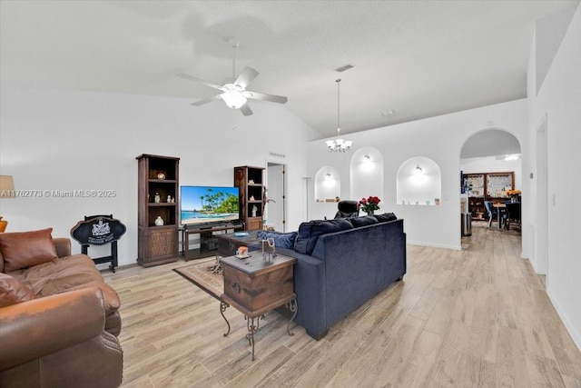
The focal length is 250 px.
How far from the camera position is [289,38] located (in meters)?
3.54

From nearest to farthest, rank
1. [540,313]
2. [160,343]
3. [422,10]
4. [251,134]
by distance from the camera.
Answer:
[160,343] → [540,313] → [422,10] → [251,134]

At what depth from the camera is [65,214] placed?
392 cm

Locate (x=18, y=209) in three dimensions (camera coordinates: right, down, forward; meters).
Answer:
(-3.89, 0.22, 3.55)

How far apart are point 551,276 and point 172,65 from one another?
5.56 m

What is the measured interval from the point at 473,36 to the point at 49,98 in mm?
6489

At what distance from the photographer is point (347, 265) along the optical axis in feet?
7.86

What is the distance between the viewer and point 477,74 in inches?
185

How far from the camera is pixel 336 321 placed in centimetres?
227

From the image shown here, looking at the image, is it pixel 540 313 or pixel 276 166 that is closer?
pixel 540 313

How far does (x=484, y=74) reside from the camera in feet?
15.4

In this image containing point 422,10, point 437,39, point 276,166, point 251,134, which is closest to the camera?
point 422,10

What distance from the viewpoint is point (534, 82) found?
371 cm

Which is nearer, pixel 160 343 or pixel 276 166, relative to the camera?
pixel 160 343

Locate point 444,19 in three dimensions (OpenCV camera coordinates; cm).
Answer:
(206, -234, 332)

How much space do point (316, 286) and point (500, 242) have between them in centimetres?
615

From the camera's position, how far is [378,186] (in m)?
6.82

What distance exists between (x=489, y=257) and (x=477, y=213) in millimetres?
6981

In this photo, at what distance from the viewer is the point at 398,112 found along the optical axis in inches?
251

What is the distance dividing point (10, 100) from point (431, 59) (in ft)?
21.6

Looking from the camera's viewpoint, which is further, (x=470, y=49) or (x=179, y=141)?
(x=179, y=141)

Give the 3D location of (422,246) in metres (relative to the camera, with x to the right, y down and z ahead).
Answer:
(3.00, 1.20, 5.64)

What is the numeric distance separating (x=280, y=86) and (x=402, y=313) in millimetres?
4718
